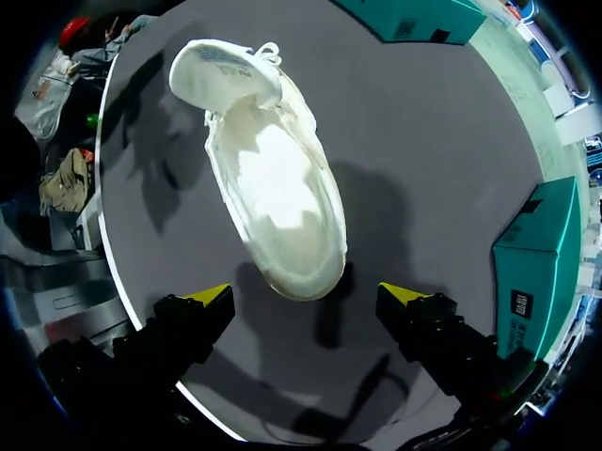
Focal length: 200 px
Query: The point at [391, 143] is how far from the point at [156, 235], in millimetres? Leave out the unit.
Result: 351
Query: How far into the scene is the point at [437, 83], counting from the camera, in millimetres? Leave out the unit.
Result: 230
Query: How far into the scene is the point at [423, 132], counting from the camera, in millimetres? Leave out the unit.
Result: 227
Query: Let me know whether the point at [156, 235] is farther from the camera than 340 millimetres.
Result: No.
